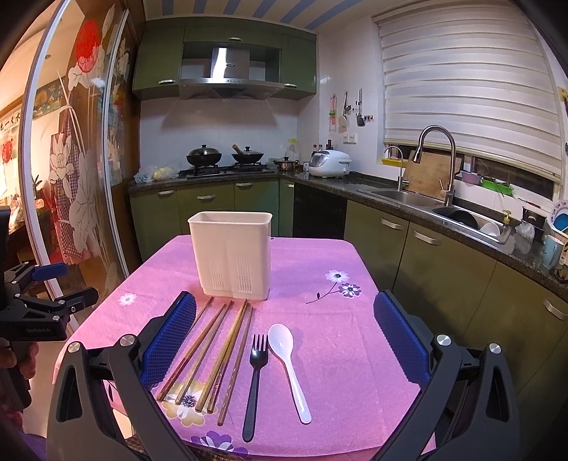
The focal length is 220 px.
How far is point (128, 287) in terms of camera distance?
1.332ft

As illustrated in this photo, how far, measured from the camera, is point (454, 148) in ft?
2.649

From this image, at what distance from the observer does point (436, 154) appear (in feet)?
3.482

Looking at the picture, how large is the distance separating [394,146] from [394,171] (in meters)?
0.204

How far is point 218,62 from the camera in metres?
1.479

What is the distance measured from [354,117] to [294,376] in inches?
75.58

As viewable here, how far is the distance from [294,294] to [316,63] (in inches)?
91.20

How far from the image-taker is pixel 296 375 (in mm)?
251

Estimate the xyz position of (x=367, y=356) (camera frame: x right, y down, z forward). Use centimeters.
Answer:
(12.8, 18.3, 27.2)

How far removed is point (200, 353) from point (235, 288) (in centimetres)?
14.6

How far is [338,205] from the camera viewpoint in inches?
47.03

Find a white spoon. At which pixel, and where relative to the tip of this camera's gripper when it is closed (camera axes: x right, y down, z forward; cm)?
(287, 365), offset (0.6, 14.0, 12.9)

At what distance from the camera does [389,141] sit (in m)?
1.423

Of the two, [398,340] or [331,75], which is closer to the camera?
[398,340]

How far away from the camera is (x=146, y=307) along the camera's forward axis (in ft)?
1.160

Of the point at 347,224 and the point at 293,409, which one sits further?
the point at 347,224

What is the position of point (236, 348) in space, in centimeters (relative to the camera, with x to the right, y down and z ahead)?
(-6.9, 17.2, 29.2)

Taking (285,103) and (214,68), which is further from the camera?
(285,103)
